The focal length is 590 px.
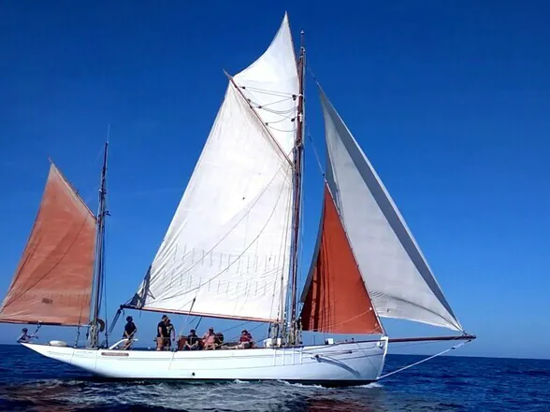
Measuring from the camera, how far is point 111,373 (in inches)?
1221

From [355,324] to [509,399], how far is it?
1230 centimetres

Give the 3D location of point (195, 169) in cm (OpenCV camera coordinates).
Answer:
(-434, -201, 3262)

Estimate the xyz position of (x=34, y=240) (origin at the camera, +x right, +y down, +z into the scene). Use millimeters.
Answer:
(-13046, 1874, 32294)

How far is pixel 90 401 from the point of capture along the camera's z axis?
81.1 feet

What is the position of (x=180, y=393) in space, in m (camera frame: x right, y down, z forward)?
(-4.31, 8.54, 26.98)

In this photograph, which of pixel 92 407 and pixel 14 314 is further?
pixel 14 314

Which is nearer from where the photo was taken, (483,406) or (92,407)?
(92,407)

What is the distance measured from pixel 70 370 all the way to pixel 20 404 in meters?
21.3

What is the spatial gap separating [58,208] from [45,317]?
590 cm

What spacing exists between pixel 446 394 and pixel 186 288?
1623 centimetres

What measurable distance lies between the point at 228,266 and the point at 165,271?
3449 mm

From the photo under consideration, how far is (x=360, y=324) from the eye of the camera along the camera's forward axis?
29.0 metres

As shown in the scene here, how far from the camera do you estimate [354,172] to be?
30372mm

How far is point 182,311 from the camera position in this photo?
3196 centimetres

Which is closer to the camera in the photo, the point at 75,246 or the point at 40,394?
the point at 40,394

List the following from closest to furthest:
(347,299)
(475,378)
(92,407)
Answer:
(92,407), (347,299), (475,378)

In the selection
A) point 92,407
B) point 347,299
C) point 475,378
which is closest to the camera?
point 92,407

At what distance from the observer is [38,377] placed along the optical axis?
115 ft

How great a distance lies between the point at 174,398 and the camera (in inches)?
1006

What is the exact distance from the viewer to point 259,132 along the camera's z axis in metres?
33.0

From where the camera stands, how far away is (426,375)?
54857 millimetres

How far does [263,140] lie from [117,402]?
15535 millimetres
